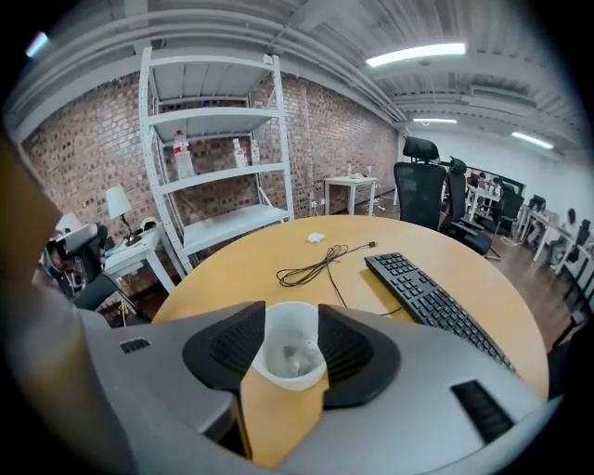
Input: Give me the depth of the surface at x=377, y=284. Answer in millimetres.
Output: The surface at x=377, y=284 sits about 279 mm away.
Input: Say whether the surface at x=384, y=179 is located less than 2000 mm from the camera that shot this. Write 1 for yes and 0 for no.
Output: 0
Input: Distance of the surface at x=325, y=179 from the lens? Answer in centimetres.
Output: About 220.5 cm.
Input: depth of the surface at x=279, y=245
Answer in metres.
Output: About 0.478 m from the camera.
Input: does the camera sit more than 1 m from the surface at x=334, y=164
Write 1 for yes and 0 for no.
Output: 1
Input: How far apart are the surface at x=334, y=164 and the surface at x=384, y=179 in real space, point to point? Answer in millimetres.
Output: About 2623 mm apart.
